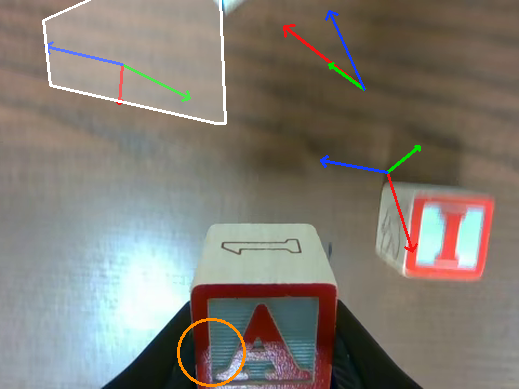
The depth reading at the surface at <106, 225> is 15 centimeters.
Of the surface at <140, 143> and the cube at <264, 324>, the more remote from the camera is the surface at <140, 143>.
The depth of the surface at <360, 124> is 15 centimeters.
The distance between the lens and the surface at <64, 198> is 15 centimeters.
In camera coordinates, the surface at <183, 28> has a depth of 14 centimeters.
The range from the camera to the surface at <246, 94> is 14 centimeters.
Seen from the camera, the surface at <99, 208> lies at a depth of 15 centimeters.
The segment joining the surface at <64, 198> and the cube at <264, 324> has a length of 11 centimeters.
